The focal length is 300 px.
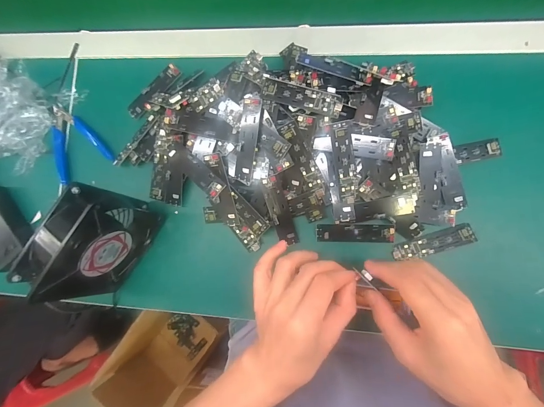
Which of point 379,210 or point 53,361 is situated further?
point 53,361

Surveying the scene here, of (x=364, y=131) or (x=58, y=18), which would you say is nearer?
(x=364, y=131)

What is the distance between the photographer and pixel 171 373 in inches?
42.25

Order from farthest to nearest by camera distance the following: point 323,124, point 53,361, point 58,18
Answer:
point 58,18 → point 53,361 → point 323,124

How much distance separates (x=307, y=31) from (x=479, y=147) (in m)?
0.26

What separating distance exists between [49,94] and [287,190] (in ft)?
1.23

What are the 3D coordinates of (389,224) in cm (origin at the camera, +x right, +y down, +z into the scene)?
(13.8, 2.4, 34.8)

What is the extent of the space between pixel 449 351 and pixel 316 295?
11.1cm

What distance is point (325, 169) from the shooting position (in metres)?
0.36

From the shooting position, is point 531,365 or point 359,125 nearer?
point 359,125

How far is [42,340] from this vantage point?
656 mm

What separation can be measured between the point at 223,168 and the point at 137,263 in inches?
7.01

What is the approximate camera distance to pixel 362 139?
332mm

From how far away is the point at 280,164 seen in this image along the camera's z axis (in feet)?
1.10

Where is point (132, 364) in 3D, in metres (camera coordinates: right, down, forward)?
(-0.479, 0.555, 1.018)

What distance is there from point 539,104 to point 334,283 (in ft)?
1.20

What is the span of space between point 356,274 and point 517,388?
0.521 feet

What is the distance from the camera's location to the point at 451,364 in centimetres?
23.9

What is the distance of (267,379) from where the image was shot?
0.931ft

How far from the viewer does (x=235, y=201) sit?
0.35 metres

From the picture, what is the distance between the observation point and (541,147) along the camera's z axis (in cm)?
38.6

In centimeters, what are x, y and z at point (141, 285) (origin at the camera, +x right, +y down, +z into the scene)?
(-17.4, 10.9, 39.3)

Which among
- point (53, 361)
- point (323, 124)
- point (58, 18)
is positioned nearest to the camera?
point (323, 124)
